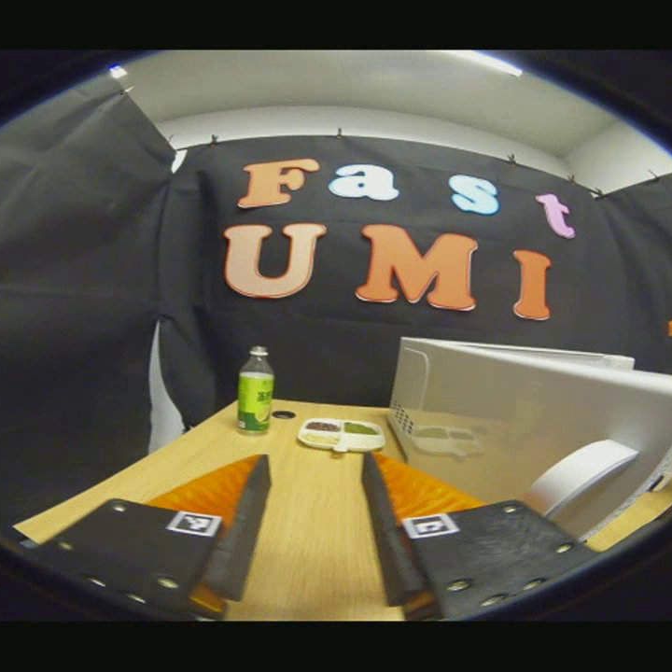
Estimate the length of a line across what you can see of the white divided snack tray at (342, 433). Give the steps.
Actual size ≈ 17.4 cm
Edges: (298, 431), (385, 440)
Apparent size = √((385 − 298)² + (440 − 431)²) = 87 px
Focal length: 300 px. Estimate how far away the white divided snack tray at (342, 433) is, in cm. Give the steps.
Depth = focal length × actual size ÷ apparent size = 300 × 17.4 ÷ 87 = 60.0 cm
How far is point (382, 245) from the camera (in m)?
0.858
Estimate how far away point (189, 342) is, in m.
1.033
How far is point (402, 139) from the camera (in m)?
0.911
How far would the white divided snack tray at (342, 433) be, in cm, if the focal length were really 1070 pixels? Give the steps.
Depth = focal length × actual size ÷ apparent size = 1070 × 17.4 ÷ 87 = 214.0 cm
